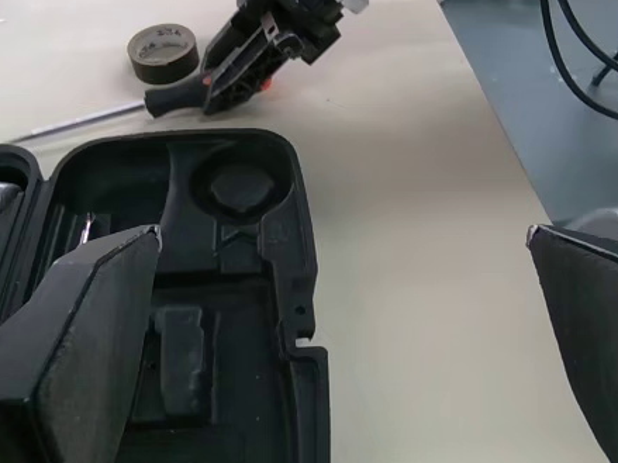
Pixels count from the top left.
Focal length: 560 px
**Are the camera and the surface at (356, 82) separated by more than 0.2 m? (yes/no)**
Yes

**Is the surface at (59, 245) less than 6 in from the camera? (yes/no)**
No

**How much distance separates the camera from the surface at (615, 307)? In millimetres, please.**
Around 77 mm

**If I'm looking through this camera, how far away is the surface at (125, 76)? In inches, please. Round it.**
Around 16 in

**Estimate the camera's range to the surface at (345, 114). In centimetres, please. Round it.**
Around 36 cm

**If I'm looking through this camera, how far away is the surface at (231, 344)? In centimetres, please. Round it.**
Around 25 cm

